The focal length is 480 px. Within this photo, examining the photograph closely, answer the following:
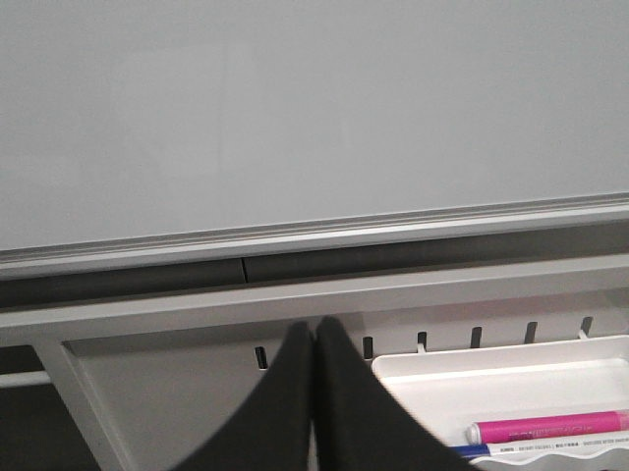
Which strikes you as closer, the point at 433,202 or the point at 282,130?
the point at 282,130

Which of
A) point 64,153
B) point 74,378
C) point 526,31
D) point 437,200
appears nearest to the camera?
point 526,31

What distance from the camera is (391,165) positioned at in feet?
0.920

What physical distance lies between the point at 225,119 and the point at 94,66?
0.223 feet

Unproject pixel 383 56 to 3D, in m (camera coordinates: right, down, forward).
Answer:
(0.033, -0.087, 0.248)

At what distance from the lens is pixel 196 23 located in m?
0.235

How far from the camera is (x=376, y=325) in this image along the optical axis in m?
0.354

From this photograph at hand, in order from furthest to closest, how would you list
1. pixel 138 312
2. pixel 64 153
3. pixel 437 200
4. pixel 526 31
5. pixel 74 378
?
1. pixel 74 378
2. pixel 138 312
3. pixel 437 200
4. pixel 64 153
5. pixel 526 31

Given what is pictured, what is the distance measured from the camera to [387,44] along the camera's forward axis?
24.5 cm

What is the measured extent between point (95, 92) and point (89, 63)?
0.048 feet

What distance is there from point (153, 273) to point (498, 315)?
0.807ft

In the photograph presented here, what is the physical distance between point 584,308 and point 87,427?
0.387 m

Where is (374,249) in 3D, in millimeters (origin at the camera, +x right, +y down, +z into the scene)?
(37, 16, 316)

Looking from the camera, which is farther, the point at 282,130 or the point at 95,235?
the point at 95,235

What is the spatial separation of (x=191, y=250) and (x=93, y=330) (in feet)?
0.320

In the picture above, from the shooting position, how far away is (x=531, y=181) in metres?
0.291

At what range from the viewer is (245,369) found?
37.0cm

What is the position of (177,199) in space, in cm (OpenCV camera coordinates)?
(-8.3, -1.5, 28.4)

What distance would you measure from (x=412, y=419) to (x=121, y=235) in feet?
0.855

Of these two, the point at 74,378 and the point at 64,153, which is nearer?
the point at 64,153

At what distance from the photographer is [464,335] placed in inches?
14.44

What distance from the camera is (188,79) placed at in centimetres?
24.9

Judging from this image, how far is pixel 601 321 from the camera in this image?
0.361 m
